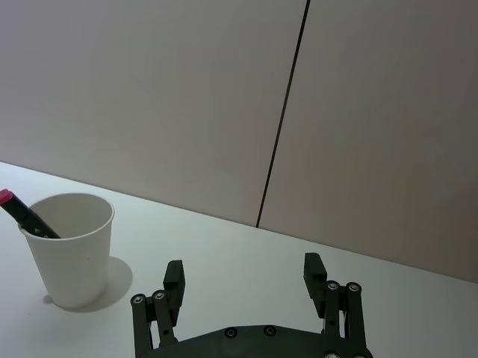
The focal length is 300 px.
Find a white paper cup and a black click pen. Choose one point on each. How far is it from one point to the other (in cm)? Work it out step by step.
White paper cup: at (72, 261), depth ≈ 29.4 cm
Black click pen: at (25, 216), depth ≈ 27.8 cm
Difference across the image ≈ 5.9 cm
Depth difference = 29.4 - 27.8 = 1.6 cm
Distance = √(difference across the image² + depth difference²) = √(5.9² + 1.6²) = 6.1 cm
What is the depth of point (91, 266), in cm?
31.6
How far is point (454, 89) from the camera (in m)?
0.36
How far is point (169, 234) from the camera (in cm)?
47.7
